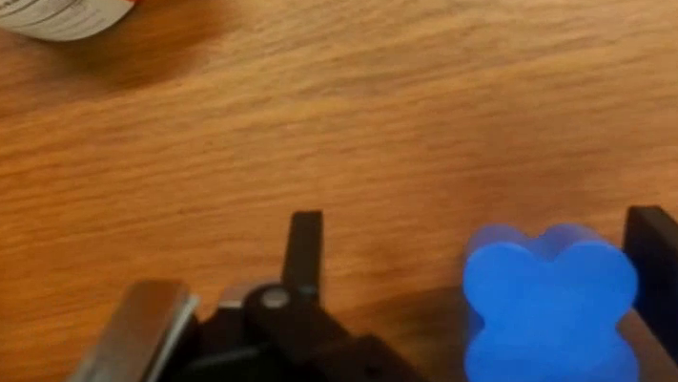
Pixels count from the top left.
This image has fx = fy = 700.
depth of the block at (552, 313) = 6.1 in
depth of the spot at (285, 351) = 4.2 in
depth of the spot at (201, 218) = 8.4 in
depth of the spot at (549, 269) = 6.0 in
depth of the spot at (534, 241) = 7.1 in
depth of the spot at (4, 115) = 8.8 in
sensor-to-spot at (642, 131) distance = 7.3 in
